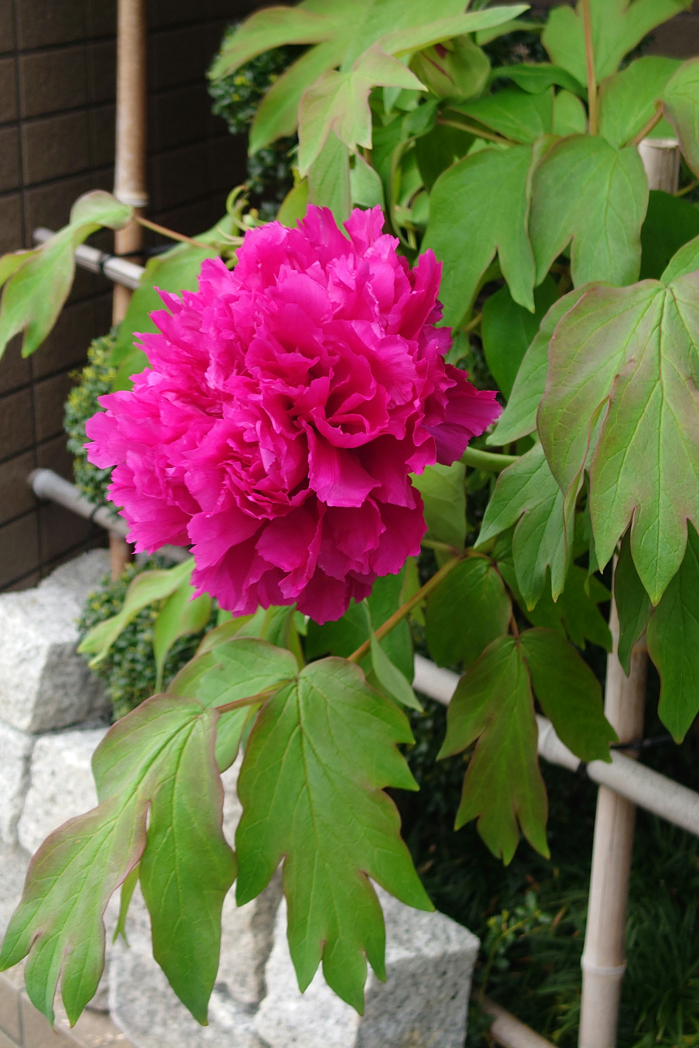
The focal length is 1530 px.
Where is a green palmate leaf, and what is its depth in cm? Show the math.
Pixel: (327, 819)
Edges: (321, 661), (343, 998)
Size in pixels = sqrt((343 - 321)^2 + (998 - 661)^2) = 338 px
True size: about 13.7 cm
Distance from the camera = focal length * true size / size in pixels = 1530 * 13.7 / 338 = 62.0 cm
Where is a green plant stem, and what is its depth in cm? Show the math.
Pixel: (408, 607)
Edges: (349, 661), (462, 553)
Size in pixels = sqrt((462 - 349)^2 + (661 - 553)^2) = 156 px
True size: about 7.2 cm
Distance from the camera = focal length * true size / size in pixels = 1530 * 7.2 / 156 = 70.6 cm
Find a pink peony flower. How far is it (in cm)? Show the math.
Pixel: (290, 418)
Edges: (199, 588), (388, 236)
Size in pixels = sqrt((388 - 199)^2 + (588 - 236)^2) = 400 px
True size: about 14.7 cm
Distance from the camera = focal length * true size / size in pixels = 1530 * 14.7 / 400 = 56.2 cm
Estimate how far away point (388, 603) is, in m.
0.716
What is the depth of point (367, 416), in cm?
56.1
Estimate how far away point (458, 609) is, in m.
0.736
